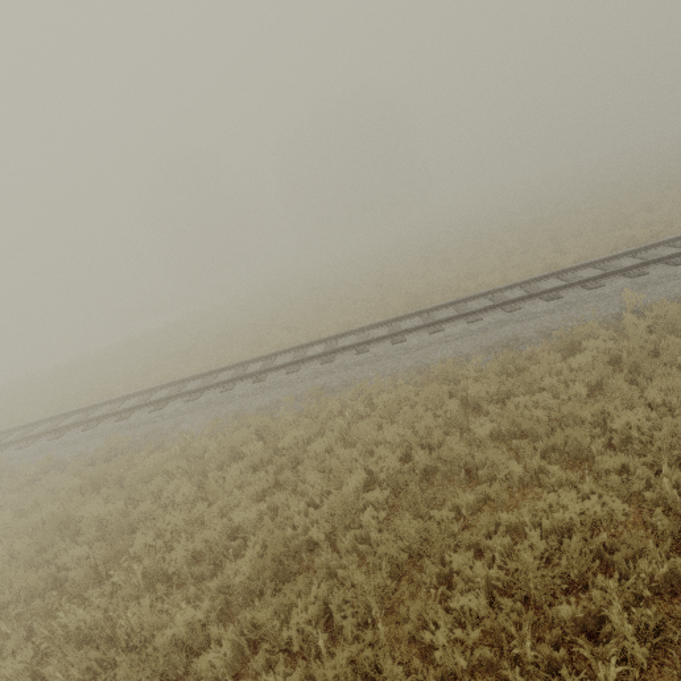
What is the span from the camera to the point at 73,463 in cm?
1118

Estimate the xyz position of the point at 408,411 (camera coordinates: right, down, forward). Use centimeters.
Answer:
(135, 142, 837)

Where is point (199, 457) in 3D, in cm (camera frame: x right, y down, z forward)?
(-350, 291, 1036)

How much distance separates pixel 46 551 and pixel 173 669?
5.29 m

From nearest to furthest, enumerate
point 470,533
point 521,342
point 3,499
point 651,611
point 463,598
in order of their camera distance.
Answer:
point 651,611 < point 463,598 < point 470,533 < point 521,342 < point 3,499

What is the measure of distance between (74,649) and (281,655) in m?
3.11

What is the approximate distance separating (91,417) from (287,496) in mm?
9540

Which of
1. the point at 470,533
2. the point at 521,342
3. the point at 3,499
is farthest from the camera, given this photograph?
the point at 3,499

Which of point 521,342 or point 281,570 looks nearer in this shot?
point 281,570

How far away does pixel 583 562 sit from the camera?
4.48 meters

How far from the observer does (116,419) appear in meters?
13.3

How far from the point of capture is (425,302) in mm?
16170

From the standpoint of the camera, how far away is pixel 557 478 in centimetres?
597

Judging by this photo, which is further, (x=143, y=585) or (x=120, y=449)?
(x=120, y=449)

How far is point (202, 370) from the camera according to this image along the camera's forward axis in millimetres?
17253

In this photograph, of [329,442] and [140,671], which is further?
[329,442]

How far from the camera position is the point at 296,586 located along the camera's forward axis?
4980 mm

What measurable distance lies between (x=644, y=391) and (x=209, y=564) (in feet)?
24.9

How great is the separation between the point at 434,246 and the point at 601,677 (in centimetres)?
2746

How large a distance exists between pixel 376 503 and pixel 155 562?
360cm

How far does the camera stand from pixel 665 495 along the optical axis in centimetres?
477
